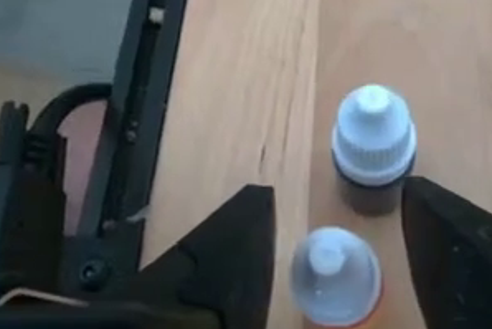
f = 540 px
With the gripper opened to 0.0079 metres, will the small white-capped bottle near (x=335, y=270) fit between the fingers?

no

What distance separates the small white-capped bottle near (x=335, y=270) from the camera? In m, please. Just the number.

0.09

